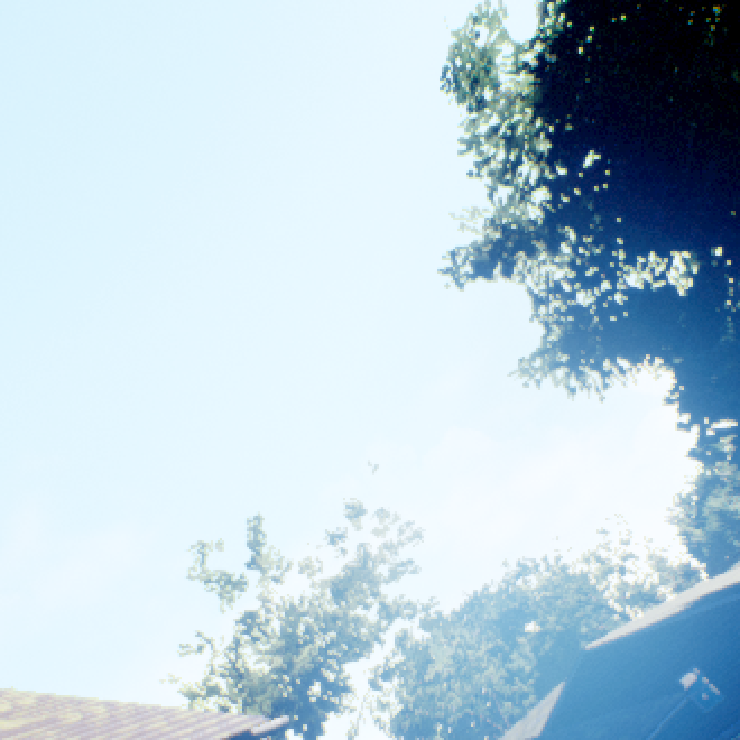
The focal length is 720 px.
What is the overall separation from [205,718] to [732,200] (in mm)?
23708

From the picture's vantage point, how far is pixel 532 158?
3432 centimetres

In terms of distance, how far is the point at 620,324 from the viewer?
2985 cm

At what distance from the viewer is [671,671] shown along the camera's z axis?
25275 mm

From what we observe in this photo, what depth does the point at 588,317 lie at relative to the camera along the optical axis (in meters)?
31.3

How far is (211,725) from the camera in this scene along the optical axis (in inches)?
365

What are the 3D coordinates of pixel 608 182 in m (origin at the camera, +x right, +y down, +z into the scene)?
(8.97, -6.65, 27.49)

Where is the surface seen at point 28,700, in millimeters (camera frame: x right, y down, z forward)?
(-5904, 5794, 12239)

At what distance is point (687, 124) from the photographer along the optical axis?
80.4ft

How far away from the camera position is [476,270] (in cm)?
3576

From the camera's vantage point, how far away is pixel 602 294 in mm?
29115

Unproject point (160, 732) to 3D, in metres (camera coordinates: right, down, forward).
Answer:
(-2.81, 4.89, 9.23)

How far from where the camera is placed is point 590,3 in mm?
26501
